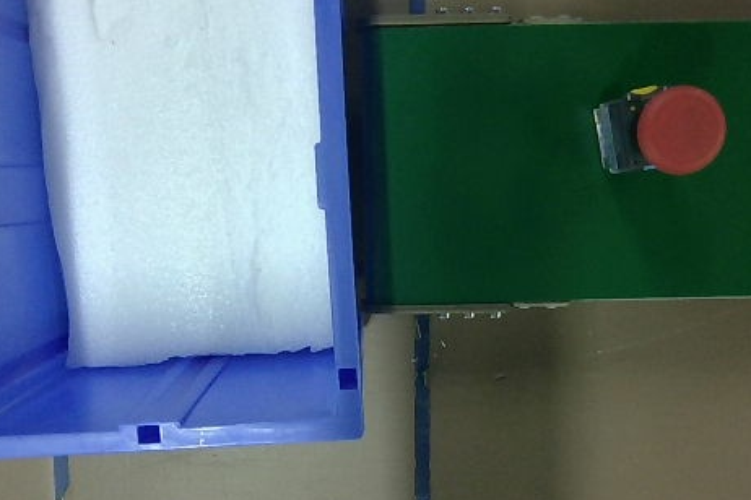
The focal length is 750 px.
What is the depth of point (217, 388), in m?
0.390
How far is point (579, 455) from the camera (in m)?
0.482
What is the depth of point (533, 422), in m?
0.478
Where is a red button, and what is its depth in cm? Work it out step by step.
Position in the image: (683, 125)
Edge pixels: (681, 86), (681, 174)
Apparent size = 174 - 86 = 88 px
True size ≈ 3.8 cm
Depth = focal length × true size / apparent size = 750 × 3.8 / 88 = 32.4 cm
